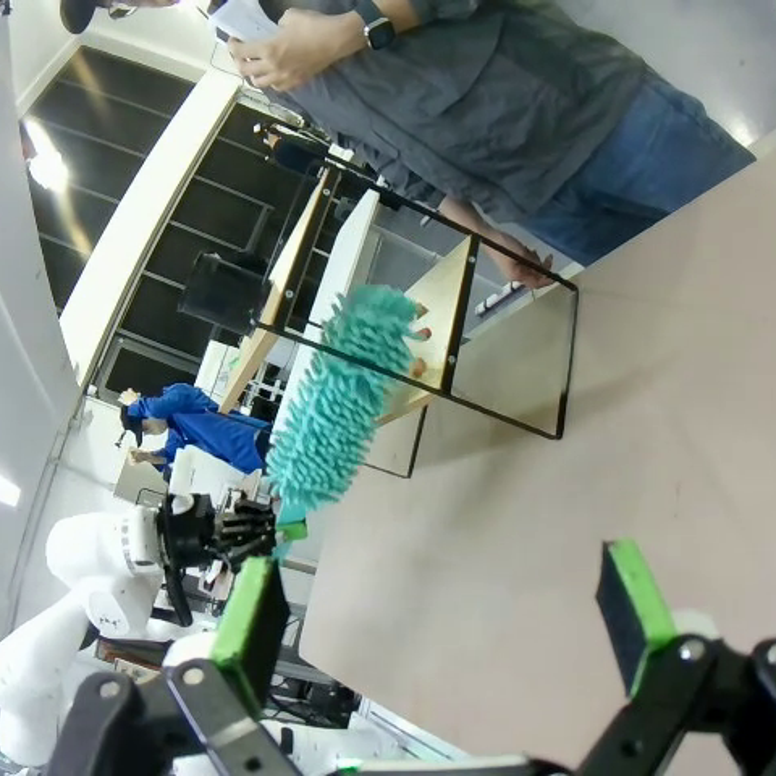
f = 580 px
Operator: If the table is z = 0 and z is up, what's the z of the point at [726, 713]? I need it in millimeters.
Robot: 286 millimetres.
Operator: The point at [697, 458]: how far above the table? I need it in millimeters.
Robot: 0 millimetres.
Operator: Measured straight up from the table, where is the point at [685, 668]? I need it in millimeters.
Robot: 298 millimetres.
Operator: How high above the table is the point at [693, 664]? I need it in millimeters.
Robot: 297 millimetres.
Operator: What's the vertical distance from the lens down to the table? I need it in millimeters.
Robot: 386 millimetres.
